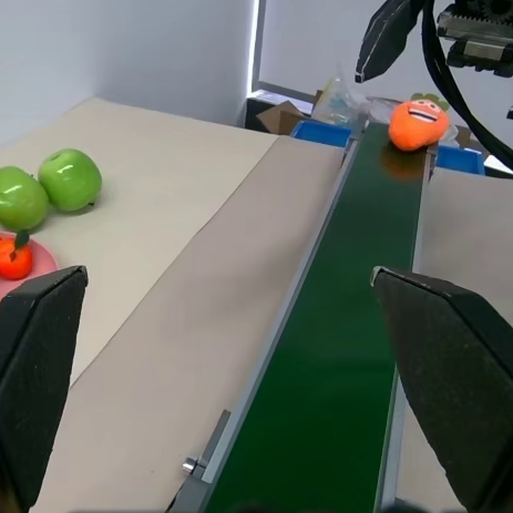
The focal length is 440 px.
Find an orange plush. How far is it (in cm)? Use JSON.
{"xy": [419, 124], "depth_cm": 59.2}
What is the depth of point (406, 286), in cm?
9.0
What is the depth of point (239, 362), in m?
0.382
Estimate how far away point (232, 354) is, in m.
0.390
